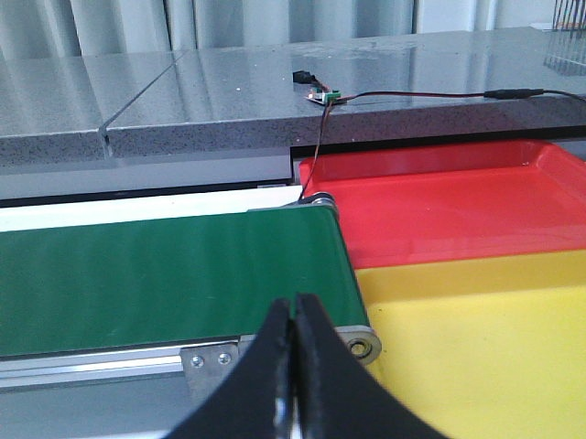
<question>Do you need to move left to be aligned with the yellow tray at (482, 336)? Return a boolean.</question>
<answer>False</answer>
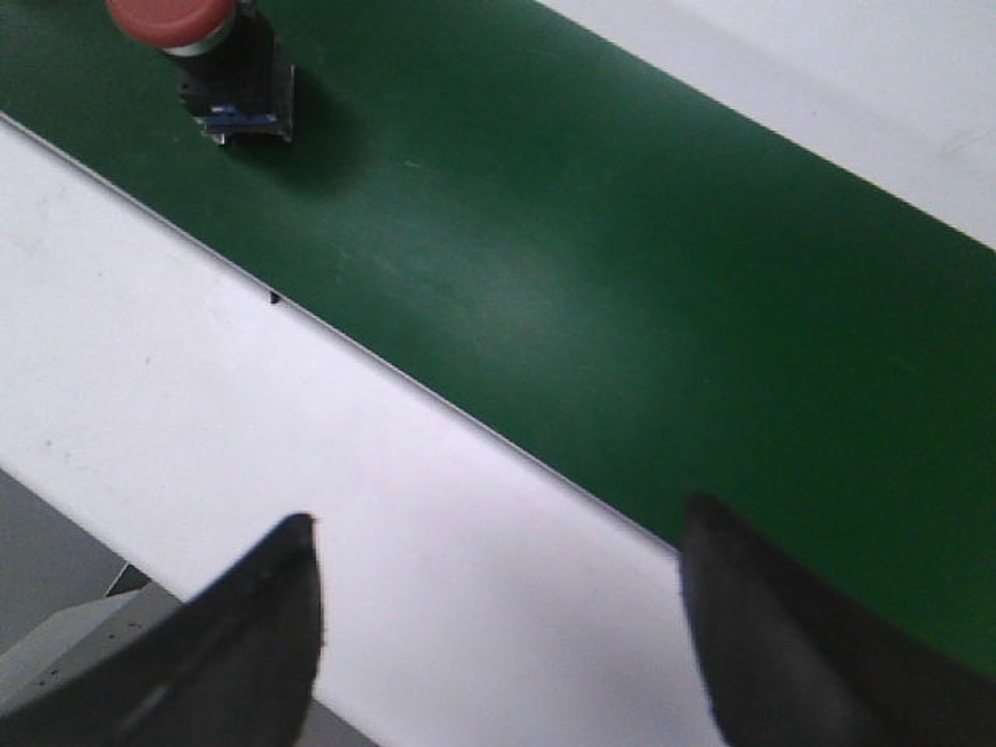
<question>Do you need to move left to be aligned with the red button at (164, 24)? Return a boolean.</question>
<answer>True</answer>
